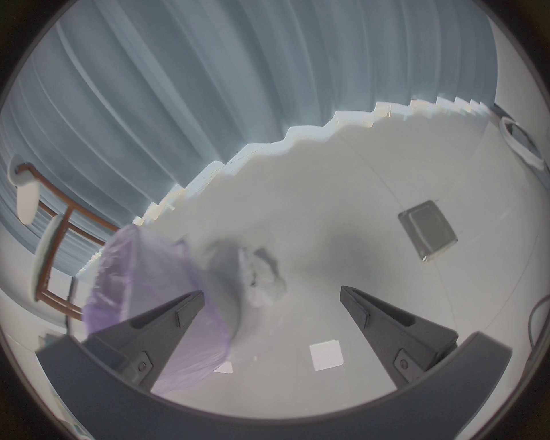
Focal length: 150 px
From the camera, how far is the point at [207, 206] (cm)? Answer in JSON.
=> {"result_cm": 51.1}
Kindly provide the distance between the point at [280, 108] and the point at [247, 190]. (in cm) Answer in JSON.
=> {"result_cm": 32.4}
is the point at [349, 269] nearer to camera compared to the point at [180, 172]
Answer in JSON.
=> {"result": true}
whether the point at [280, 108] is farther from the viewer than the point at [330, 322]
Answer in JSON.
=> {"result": true}
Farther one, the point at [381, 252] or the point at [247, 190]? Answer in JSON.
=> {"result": "point at [247, 190]"}
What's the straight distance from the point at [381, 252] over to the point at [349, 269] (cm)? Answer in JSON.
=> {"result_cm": 7.4}
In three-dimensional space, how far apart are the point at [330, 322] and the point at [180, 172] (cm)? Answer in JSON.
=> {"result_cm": 70.2}
